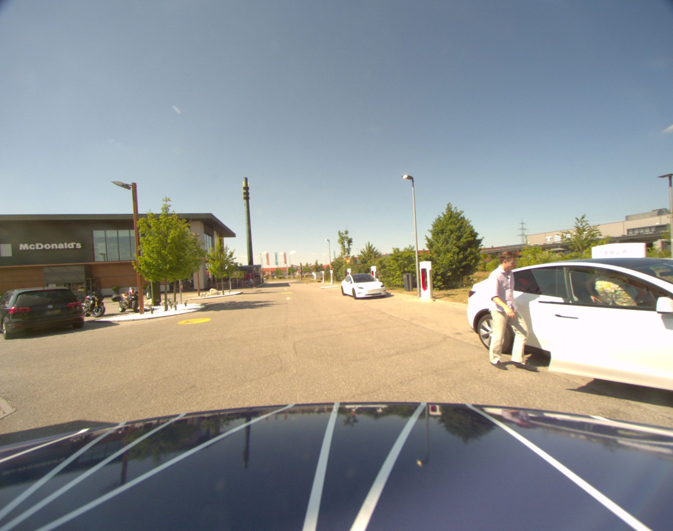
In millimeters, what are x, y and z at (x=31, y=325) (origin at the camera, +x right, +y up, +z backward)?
(-9411, -1865, -7914)

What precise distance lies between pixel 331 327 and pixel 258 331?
2245 mm

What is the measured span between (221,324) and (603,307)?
9690mm

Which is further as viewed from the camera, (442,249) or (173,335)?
(442,249)

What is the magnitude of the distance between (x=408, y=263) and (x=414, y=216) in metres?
7.00

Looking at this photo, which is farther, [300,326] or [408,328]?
[300,326]

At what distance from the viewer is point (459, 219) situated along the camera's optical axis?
18.5m

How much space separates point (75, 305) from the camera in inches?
350

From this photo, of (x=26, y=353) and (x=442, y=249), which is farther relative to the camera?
(x=442, y=249)

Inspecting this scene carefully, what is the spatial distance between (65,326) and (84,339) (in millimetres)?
1401

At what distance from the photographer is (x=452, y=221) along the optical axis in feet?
58.9

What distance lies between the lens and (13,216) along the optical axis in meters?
26.7

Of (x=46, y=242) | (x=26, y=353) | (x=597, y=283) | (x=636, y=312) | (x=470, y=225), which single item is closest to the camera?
(x=597, y=283)

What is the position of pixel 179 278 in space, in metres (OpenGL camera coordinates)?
(-7.23, -0.63, -11.88)

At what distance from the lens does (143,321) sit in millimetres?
10395

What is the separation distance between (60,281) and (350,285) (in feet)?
109

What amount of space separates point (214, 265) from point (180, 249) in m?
10.1

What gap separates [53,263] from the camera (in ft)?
94.5

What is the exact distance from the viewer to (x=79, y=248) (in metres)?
29.1

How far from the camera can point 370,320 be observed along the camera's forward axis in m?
8.94

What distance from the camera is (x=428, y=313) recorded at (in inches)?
380

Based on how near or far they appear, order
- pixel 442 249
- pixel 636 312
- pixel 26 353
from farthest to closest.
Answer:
pixel 442 249, pixel 26 353, pixel 636 312

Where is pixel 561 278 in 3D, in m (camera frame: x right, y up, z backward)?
(3.27, -0.19, -3.69)
